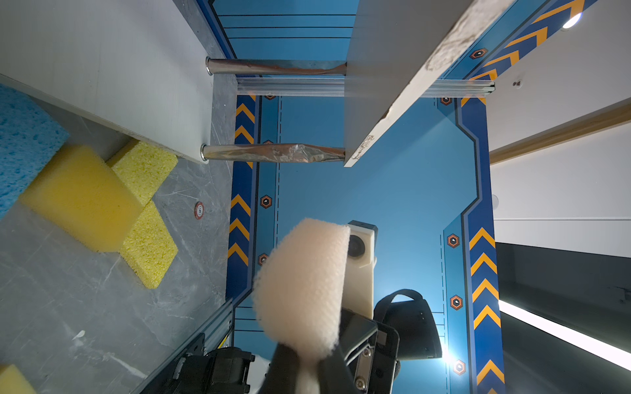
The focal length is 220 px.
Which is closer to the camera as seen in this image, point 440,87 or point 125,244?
point 125,244

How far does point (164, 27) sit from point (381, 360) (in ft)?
1.473

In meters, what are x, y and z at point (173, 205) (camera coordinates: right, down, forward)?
(-0.266, 0.023, 0.437)

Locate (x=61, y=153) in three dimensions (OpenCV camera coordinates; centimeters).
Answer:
(-25.1, -3.8, 22.5)

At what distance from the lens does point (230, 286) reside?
0.782 m

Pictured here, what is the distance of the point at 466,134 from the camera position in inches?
32.56

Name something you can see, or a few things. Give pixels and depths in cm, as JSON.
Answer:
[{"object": "chrome post", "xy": [273, 153], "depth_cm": 41.5}]

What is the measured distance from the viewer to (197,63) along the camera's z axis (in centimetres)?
39.3

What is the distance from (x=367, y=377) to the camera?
0.580ft

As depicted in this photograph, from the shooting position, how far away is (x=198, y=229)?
0.537 m

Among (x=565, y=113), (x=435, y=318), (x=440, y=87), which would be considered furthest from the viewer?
(x=565, y=113)

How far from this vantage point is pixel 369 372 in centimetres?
17.7

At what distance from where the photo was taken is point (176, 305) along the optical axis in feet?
1.488

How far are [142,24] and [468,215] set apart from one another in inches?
38.50

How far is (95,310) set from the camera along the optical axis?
28.2 cm

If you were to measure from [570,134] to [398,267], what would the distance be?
1.728 m

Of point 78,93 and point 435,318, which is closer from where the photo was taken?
point 78,93

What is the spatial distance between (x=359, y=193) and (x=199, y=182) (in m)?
0.529
